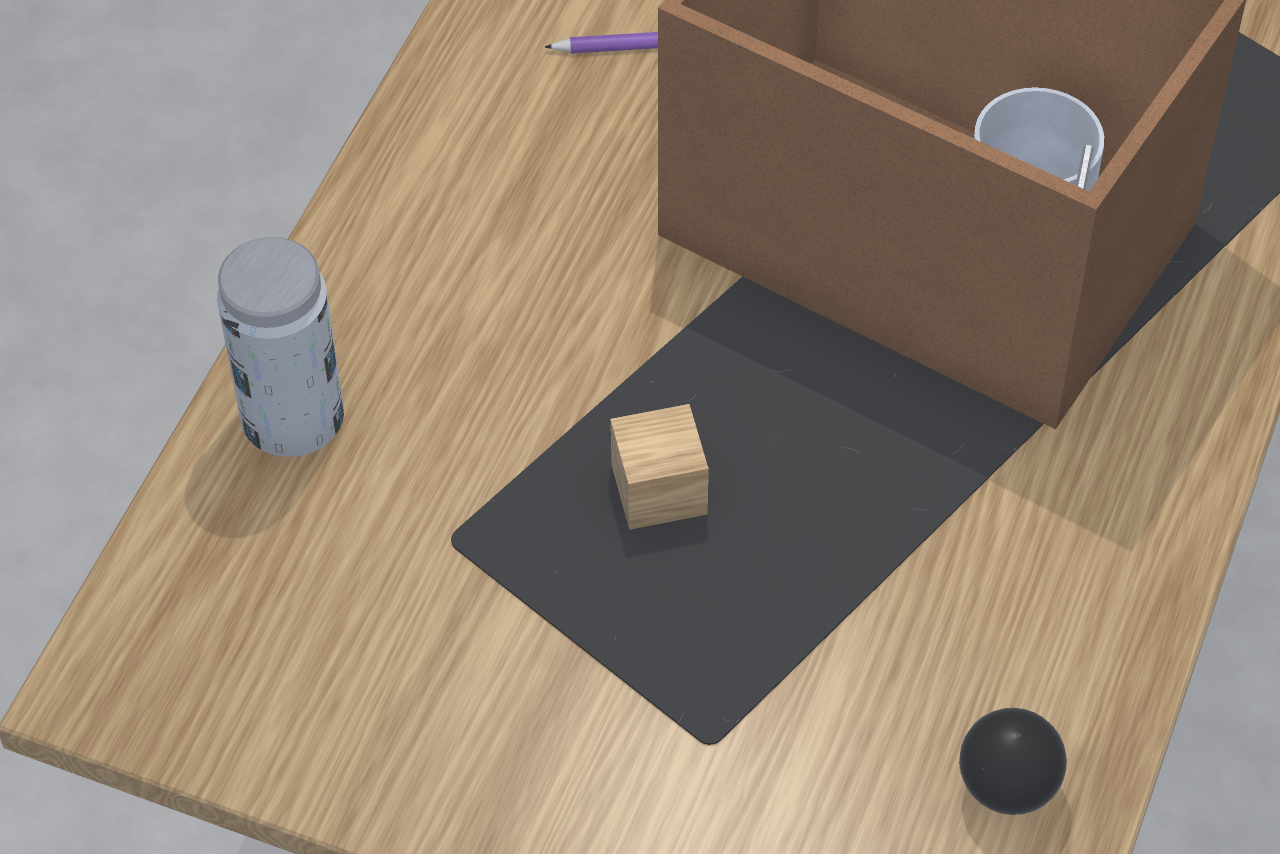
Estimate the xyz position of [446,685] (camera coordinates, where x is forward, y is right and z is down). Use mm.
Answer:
(1812, -117, 156)

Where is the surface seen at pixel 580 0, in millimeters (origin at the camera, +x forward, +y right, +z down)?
(2138, -42, -304)

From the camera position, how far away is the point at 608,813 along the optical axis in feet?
5.78

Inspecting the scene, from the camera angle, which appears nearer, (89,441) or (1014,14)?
(1014,14)

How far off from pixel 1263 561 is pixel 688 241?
36.21 inches

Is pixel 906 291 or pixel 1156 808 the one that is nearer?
pixel 906 291

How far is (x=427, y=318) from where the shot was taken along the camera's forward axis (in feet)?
6.48

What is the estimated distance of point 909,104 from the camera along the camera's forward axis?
207.3 centimetres

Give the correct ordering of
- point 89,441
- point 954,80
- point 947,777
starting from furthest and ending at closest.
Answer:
point 89,441 > point 954,80 > point 947,777

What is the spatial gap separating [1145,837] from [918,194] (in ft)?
3.00

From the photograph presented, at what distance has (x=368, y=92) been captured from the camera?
304.0 cm

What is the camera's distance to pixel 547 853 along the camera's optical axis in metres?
1.75

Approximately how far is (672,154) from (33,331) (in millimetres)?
1111

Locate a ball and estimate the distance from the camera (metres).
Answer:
(1013,761), 1.713 metres

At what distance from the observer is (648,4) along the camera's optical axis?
213.6 centimetres

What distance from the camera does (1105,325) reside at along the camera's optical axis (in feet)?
6.26

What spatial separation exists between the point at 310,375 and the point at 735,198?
0.30 m

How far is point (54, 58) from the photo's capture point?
3069 millimetres
